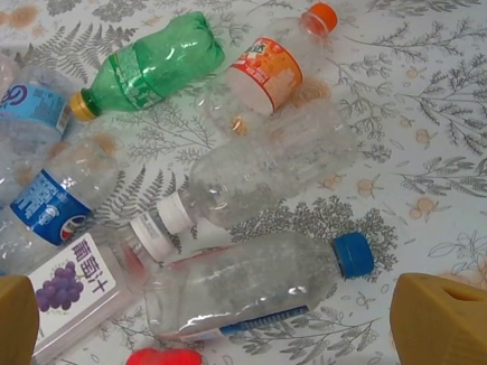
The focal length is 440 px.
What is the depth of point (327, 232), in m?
0.35
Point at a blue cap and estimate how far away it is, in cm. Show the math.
Pixel: (354, 254)
Endpoints: (348, 234), (360, 275)
Span in the image = sqrt((360 - 348)**2 + (275 - 234)**2) = 43 px
Physical span ~ 2.8 cm
Depth = focal length * physical span / span in the image = 440 * 2.8 / 43 = 28.7 cm
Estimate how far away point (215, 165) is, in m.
0.35
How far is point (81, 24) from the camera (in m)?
0.54
